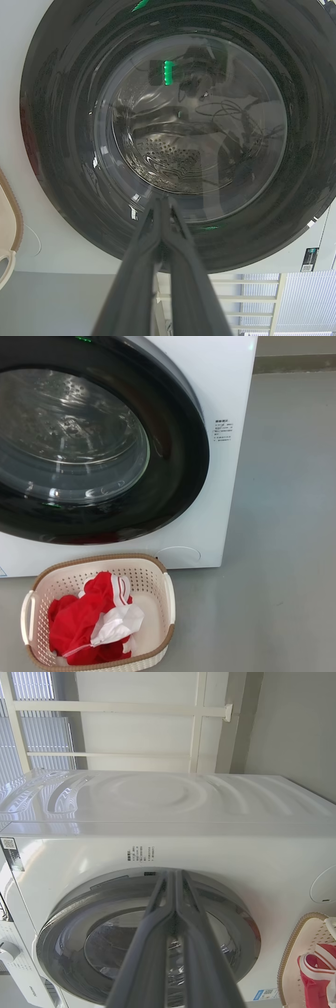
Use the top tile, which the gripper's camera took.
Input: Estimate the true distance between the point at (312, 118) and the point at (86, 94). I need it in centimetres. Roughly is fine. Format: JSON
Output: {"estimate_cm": 30}
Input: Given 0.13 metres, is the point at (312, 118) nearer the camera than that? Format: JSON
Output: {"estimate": false}
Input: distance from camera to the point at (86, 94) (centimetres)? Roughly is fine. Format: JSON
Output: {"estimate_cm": 30}
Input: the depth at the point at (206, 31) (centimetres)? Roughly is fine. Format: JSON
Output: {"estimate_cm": 27}
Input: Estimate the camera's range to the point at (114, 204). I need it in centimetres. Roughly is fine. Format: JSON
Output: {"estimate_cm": 37}
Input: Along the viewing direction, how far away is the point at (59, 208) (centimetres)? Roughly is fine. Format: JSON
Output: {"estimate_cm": 36}
